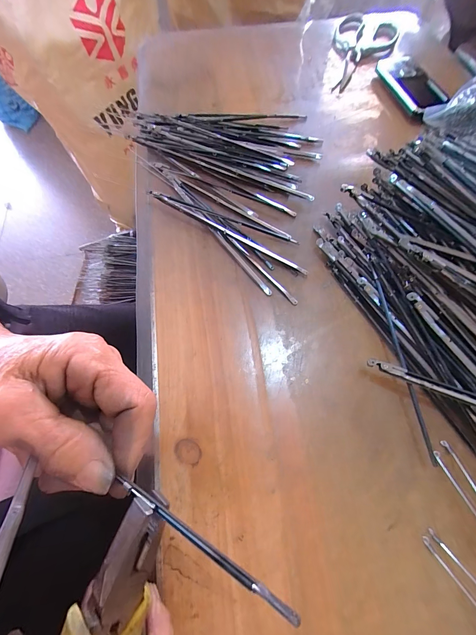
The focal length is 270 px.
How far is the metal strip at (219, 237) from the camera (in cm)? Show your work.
Edges: (153, 163), (272, 293)
Physical size across the view ≈ 18.6 cm
Size in pixels = √((272 - 153)² + (293 - 163)²) = 176 px
Distance from the camera = focal length · physical size / size in pixels = 270 · 18.6 / 176 = 28.5 cm
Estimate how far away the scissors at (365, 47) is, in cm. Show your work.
Edges: (331, 90), (399, 35)
Physical size across the view ≈ 13.5 cm
Size in pixels = √((399 - 331)² + (90 - 35)²) = 87 px
Distance from the camera = focal length · physical size / size in pixels = 270 · 13.5 / 87 = 41.9 cm
